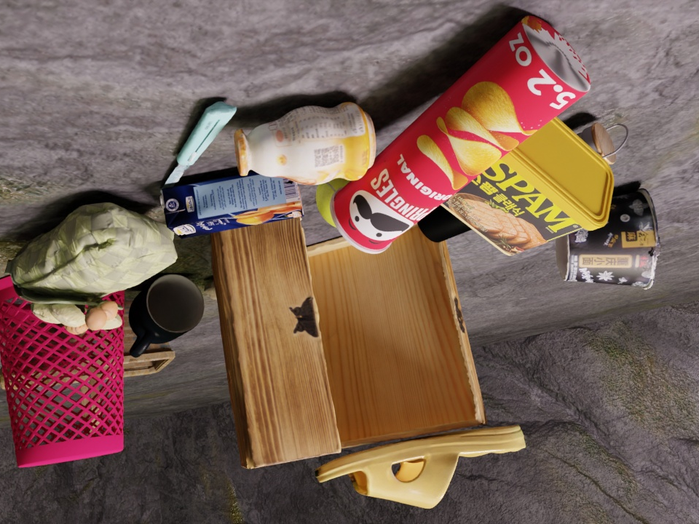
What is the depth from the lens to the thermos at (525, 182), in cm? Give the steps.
Edge pixels: (436, 242), (597, 120)
True span parallel to the image plane ≈ 21.1 cm
Span in pixels = √((597 - 436)² + (242 - 120)²) = 202 px
Focal length ≈ 670 px
Distance from the camera = focal length · true span / span in pixels = 670 · 21.1 / 202 = 70.0 cm
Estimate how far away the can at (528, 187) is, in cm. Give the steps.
Edge pixels: (469, 228), (603, 127)
True span parallel to the image plane ≈ 15.3 cm
Span in pixels = √((603 - 469)² + (228 - 127)²) = 168 px
Distance from the camera = focal length · true span / span in pixels = 670 · 15.3 / 168 = 61.0 cm
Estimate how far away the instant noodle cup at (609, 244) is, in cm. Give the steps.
Edge pixels: (555, 241), (659, 241)
True span parallel to the image plane ≈ 14.2 cm
Span in pixels = 659 - 555 = 104 px
Distance from the camera = focal length · true span / span in pixels = 670 · 14.2 / 104 = 91.5 cm
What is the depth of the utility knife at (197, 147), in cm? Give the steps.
Edge pixels: (230, 105), (163, 187)
True span parallel to the image plane ≈ 9.1 cm
Span in pixels = √((230 - 163)² + (187 - 105)²) = 106 px
Distance from the camera = focal length · true span / span in pixels = 670 · 9.1 / 106 = 57.5 cm
